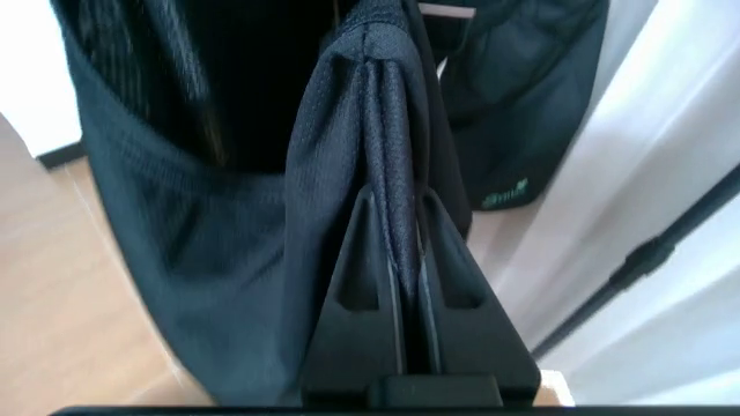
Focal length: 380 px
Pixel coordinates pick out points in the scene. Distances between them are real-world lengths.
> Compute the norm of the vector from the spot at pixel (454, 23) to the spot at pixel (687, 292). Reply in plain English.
The straight-line distance between the spot at pixel (454, 23) and the spot at pixel (687, 292) is 656 millimetres.
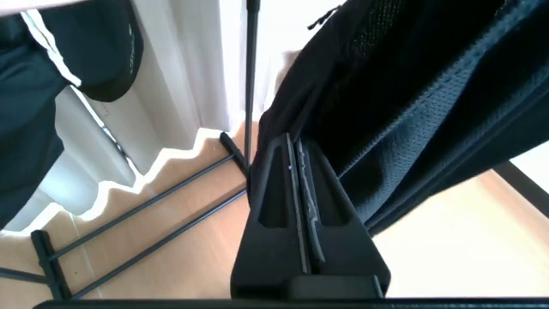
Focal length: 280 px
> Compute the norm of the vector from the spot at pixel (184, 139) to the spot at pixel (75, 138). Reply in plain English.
The straight-line distance between the spot at pixel (184, 139) and the spot at pixel (75, 138) is 367 millimetres.
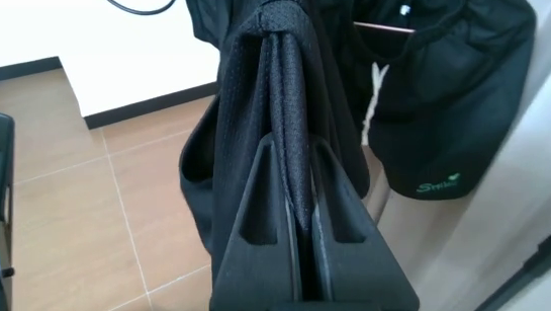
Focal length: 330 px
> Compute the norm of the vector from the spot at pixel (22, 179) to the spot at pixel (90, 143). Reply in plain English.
The straight-line distance between the spot at pixel (22, 179) and the spot at pixel (90, 143) is 346 millimetres.
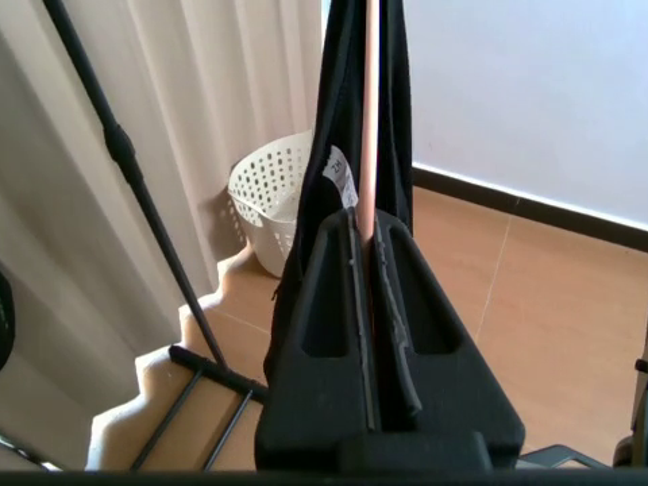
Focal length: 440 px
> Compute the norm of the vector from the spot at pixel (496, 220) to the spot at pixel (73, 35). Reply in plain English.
The straight-line distance between the spot at pixel (496, 220) and the spot at pixel (73, 35) is 1417 millimetres.
